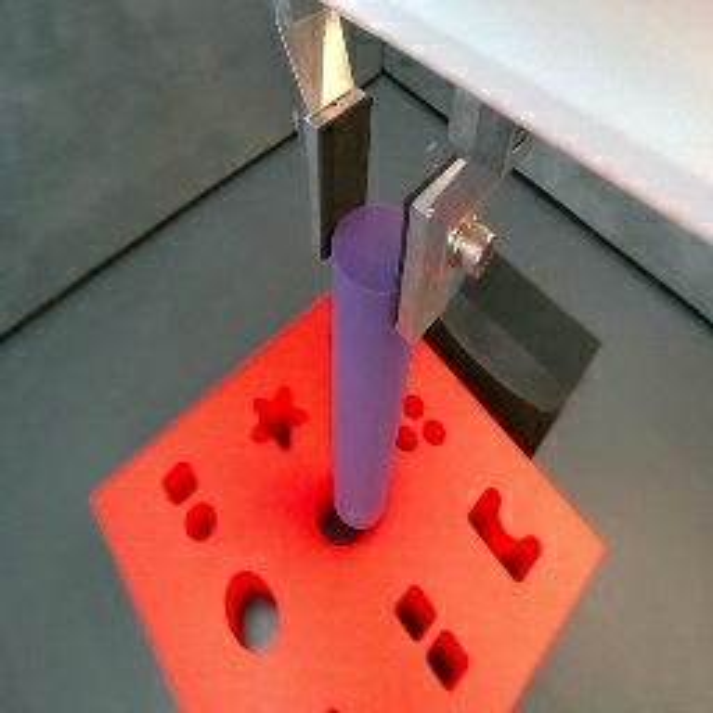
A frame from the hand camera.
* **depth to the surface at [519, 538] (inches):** 11
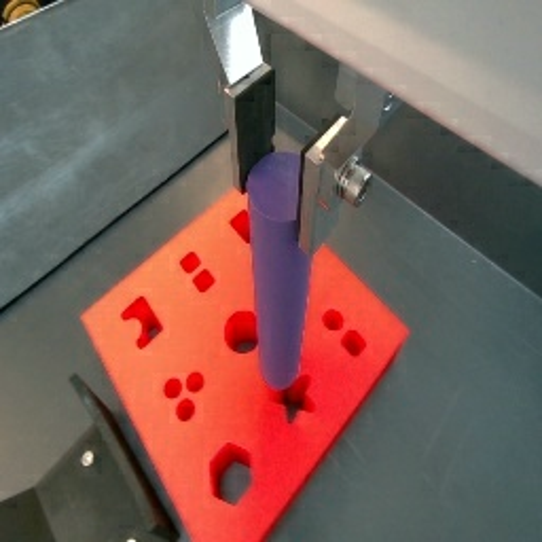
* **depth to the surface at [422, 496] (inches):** 12
